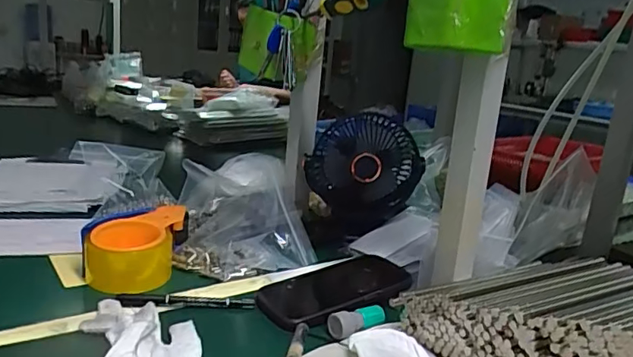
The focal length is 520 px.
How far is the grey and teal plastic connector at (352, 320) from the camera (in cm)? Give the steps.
Edge pixels: (327, 329), (385, 314)
Actual size ≈ 6.0 cm
Apparent size = sqrt((385 - 327)^2 + (329 - 314)^2) = 60 px
Depth = focal length * actual size / apparent size = 520 * 6.0 / 60 = 52.0 cm
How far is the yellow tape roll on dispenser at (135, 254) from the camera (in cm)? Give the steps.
Edge pixels: (82, 248), (173, 248)
Actual size ≈ 10.9 cm
Apparent size = 173 - 82 = 91 px
Depth = focal length * actual size / apparent size = 520 * 10.9 / 91 = 62.3 cm
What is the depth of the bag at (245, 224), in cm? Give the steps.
Edge pixels: (174, 254), (316, 255)
Actual size ≈ 19.3 cm
Apparent size = sqrt((316 - 174)^2 + (255 - 254)^2) = 142 px
Depth = focal length * actual size / apparent size = 520 * 19.3 / 142 = 70.7 cm
